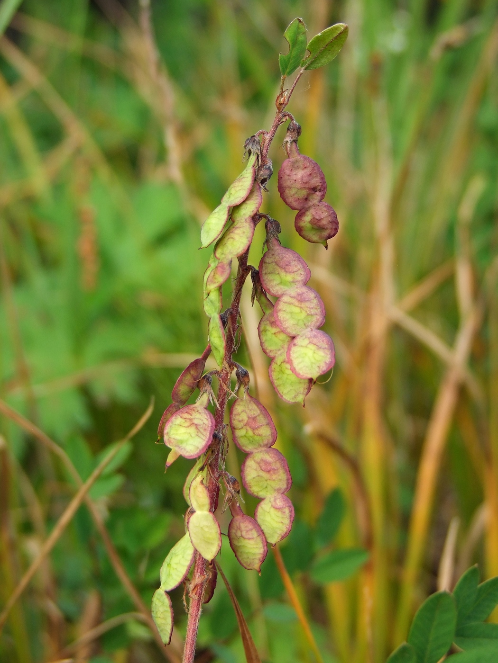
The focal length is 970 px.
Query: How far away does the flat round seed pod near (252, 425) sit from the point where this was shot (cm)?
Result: 19.3cm.
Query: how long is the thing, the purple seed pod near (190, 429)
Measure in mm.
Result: 12mm.
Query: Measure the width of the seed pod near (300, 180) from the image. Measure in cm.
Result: 0.9cm.
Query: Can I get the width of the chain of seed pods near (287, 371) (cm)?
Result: 2.3cm.
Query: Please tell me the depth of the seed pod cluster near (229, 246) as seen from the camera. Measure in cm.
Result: 17.7cm.
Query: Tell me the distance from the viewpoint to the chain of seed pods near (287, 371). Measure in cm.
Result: 18.5cm.
